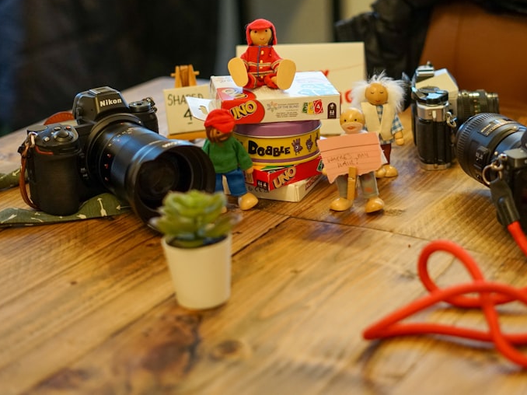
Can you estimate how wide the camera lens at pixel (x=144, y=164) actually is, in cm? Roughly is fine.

8 cm

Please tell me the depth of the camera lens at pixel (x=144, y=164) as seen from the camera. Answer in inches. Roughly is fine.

50 in

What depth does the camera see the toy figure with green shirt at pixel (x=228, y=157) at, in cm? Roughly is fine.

133 cm

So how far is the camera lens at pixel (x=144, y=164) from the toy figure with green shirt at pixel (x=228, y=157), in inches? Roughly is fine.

4 in

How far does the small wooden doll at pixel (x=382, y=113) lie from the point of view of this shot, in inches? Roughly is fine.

56 in

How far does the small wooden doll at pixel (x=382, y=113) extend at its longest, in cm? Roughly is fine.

11 cm

